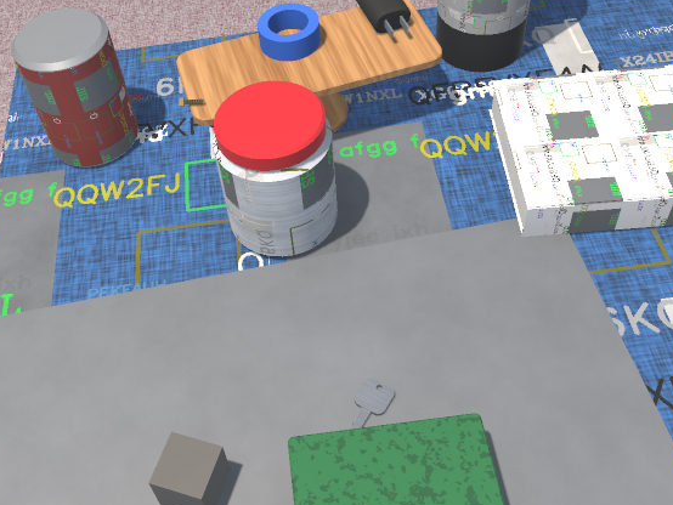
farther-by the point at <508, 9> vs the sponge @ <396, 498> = 0.208 meters
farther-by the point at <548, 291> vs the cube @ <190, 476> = 0.105 meters
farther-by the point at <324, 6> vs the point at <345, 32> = 1.160 meters
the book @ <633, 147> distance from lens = 0.624 meters
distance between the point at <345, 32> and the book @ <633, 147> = 0.234 meters
